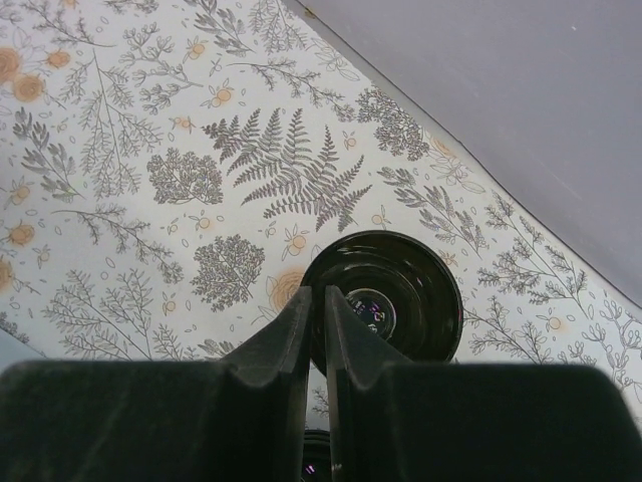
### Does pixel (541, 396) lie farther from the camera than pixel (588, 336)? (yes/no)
no

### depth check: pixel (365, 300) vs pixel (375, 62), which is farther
pixel (375, 62)

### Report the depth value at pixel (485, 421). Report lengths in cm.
Looks like 3.0 cm.

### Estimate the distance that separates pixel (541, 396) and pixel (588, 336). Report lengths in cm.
~33.4 cm

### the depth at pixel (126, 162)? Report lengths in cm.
Close to 34.4 cm.

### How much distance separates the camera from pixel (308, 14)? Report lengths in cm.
I'd estimate 38.1 cm.

